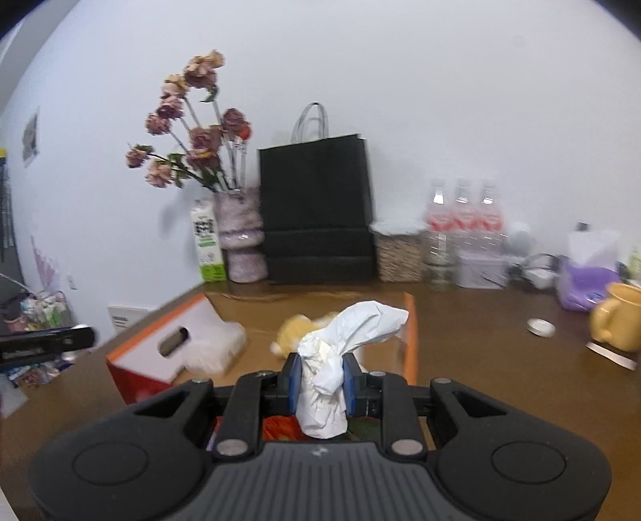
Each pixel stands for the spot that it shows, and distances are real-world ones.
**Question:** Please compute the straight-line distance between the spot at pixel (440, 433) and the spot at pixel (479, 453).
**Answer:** About 2.6 cm

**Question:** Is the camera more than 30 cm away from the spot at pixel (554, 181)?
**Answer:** Yes

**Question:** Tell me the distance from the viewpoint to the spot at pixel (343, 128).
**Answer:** About 66.0 cm

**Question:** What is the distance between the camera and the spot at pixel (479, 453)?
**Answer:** About 4.9 cm

